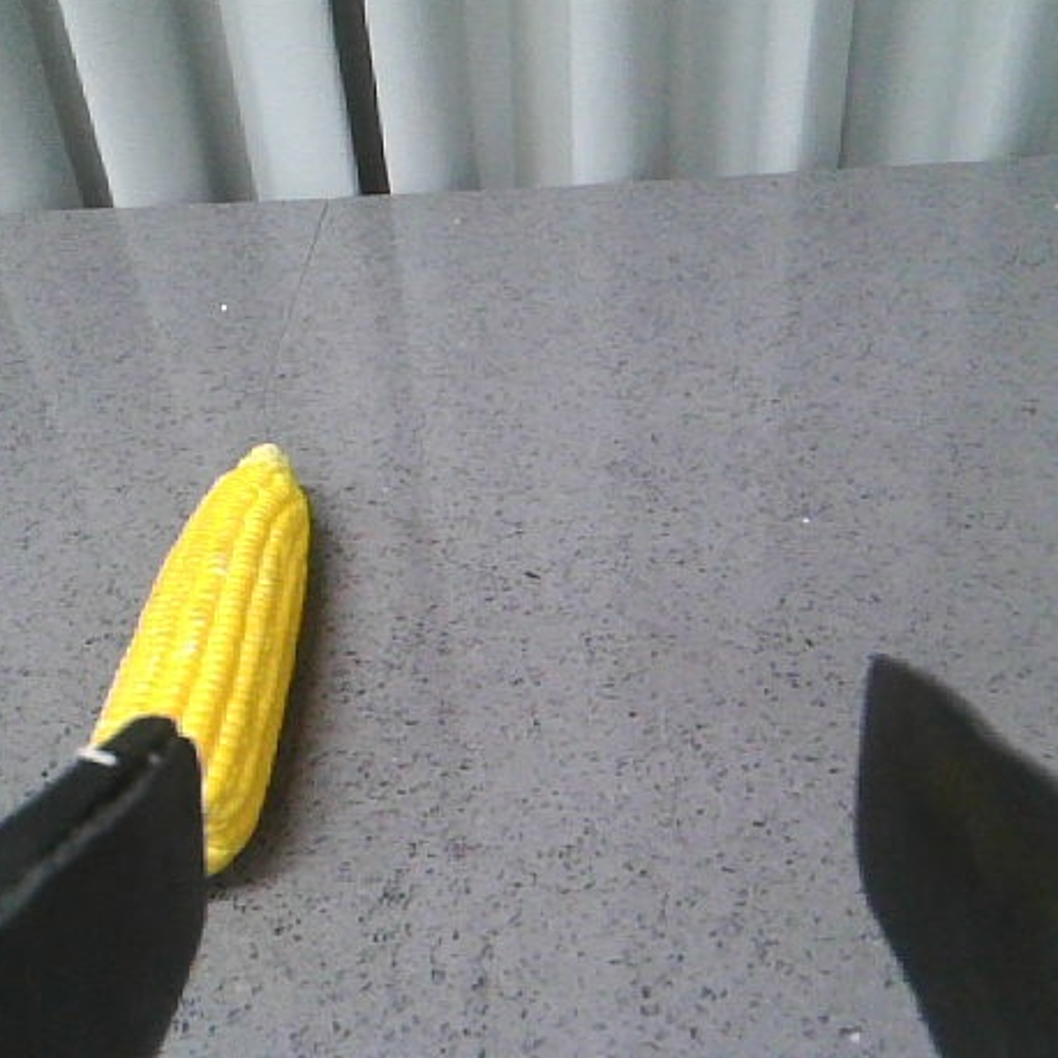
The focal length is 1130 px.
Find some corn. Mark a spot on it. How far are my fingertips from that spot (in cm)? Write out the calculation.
Where the fingertips would meet: at (543, 789), depth ≈ 11.7 cm
Corn: at (211, 654), depth ≈ 32.3 cm
Forward = object depth - fingertip depth = 32.3 - 11.7 = 20.6 cm
Right of the fingertips ≈ -8.9 cm
Down from the fingertips ≈ 1.8 cm
Straight-line distance = √(forward² + right² + down²) = √(20.6² + (-8.9)² + 1.8²) = 22.5 cm
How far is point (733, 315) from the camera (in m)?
0.558
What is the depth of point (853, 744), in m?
0.344
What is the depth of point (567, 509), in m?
0.443
